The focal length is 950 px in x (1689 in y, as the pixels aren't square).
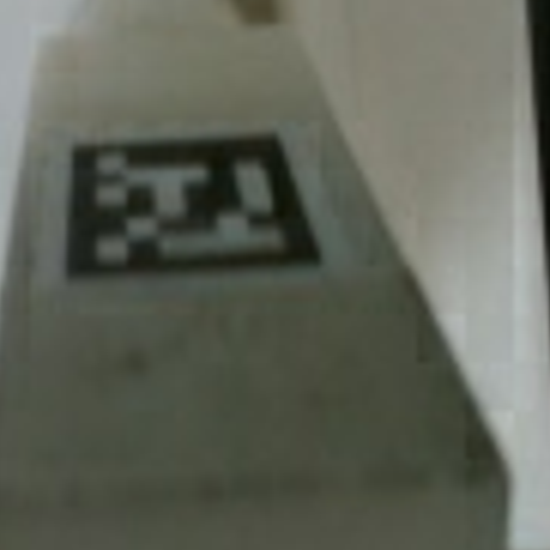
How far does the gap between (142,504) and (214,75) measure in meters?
0.04

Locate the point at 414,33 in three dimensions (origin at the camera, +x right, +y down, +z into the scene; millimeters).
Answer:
(17, -17, 119)

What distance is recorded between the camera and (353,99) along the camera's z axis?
12.0 centimetres

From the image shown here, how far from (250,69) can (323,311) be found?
0.03 meters

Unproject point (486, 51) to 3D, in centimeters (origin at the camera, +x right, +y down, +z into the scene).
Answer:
(2.6, -1.6, 12.1)

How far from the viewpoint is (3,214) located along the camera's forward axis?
14.0 cm

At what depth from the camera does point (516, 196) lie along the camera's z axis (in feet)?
0.41

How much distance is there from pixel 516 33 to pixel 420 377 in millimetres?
63

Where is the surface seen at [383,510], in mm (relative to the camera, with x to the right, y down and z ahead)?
(6, 8, 59)

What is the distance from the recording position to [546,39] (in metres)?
0.15

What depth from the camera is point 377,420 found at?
0.06 m

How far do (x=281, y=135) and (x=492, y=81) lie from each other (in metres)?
0.04

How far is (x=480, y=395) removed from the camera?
0.13 meters

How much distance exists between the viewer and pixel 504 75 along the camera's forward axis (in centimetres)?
12.2

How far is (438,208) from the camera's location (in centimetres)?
12.4

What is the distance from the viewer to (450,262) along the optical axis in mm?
126
